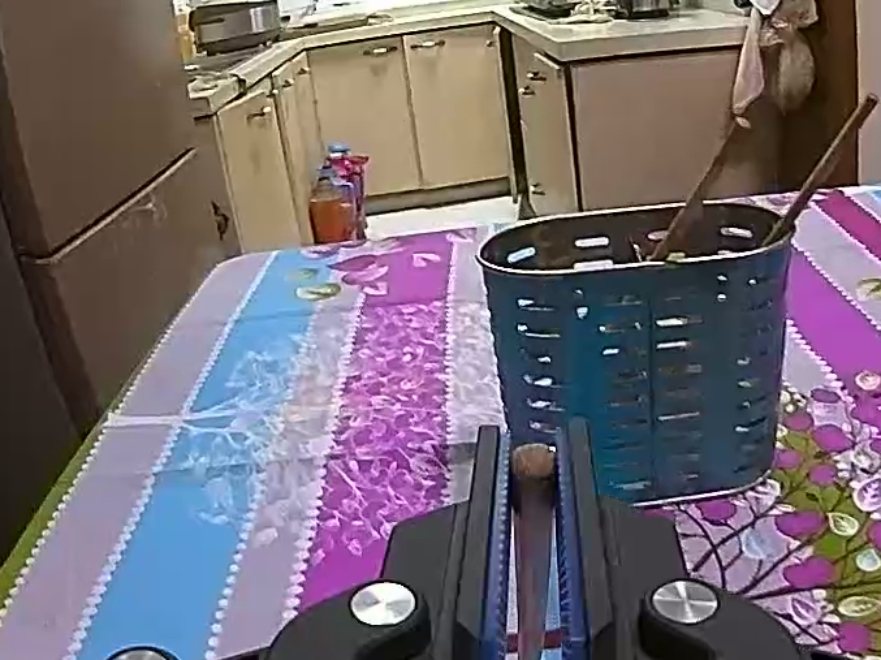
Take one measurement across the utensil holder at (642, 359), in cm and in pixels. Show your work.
Actual size ~ 14.1 cm
Edge pixels: (499, 367), (784, 344)
Size in the image = sqrt((784 - 499)**2 + (367 - 344)**2) = 286 px
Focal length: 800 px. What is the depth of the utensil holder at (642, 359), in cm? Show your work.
Distance = focal length * actual size / size in the image = 800 * 14.1 / 286 = 39.4 cm
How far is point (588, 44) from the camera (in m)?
1.762
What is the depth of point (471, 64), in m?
3.131
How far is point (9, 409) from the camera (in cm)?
87.4
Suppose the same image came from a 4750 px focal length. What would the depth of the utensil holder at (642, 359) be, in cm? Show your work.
Distance = focal length * actual size / size in the image = 4750 * 14.1 / 286 = 234.2 cm
